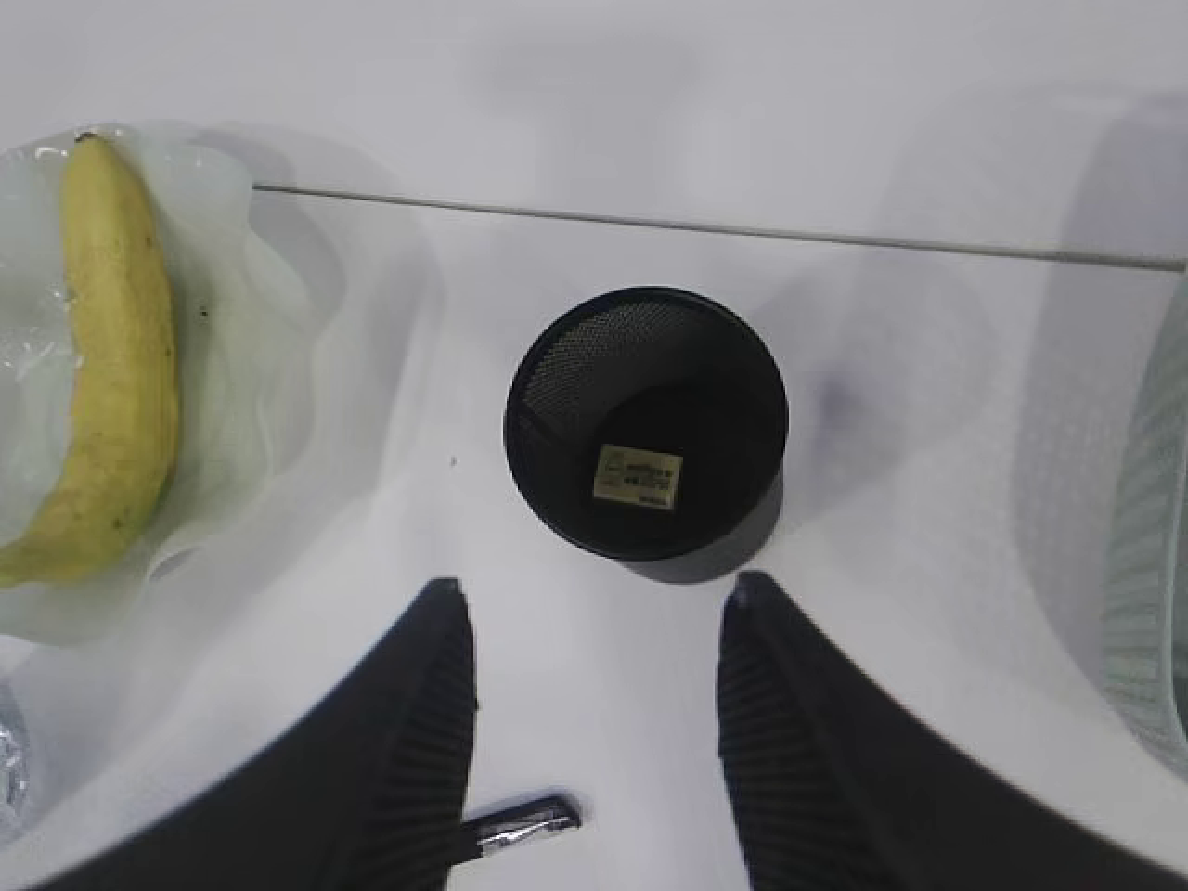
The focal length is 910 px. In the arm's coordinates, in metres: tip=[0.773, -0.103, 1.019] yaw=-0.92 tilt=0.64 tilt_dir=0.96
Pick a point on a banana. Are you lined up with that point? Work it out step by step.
Banana: pixel (97, 511)
Where the gripper would land if it went straight down: (714, 584)
Error right in the picture ≈ -0.235 m
Error up in the picture ≈ 0.031 m
Picture right, in the arm's axes = (cos(yaw), sin(yaw)) = (cos(-0.92), sin(-0.92)) = (0.606, -0.796)
Picture up, in the arm's axes = (-sin(yaw), cos(yaw)) = (0.796, 0.606)
Move = error right × picture right + error up × picture up = -0.235 × (0.606, -0.796) + 0.031 × (0.796, 0.606) = (-0.118, 0.206) m
Target = tip + move = (0.773, -0.103) + (-0.118, 0.206) = (0.655, 0.103) m
Length of the move = √((-0.118)² + 0.206²) = 0.237 m
Lined up (within 0.02 m)? 0.237 ≥ 0.02, so no
